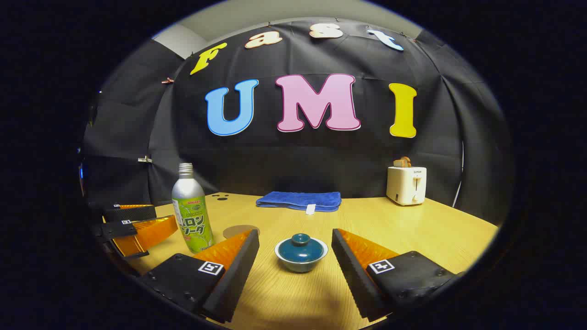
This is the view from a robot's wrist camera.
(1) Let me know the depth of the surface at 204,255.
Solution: Looks like 3.2 in.
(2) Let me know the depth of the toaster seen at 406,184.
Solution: Looks like 17.5 in.
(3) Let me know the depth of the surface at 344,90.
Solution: Looks like 21.7 in.
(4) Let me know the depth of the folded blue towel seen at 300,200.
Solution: Looks like 24.8 in.
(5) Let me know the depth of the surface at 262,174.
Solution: Looks like 29.6 in.
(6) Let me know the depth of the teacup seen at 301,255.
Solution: Looks like 6.7 in.
